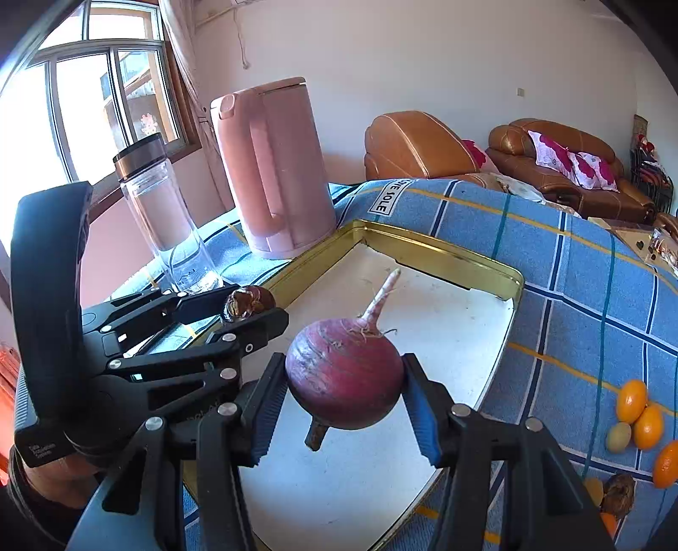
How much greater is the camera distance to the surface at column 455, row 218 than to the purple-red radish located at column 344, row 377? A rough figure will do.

20 cm

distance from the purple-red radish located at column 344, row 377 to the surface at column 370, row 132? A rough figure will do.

181 cm

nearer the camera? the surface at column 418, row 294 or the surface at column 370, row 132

the surface at column 418, row 294

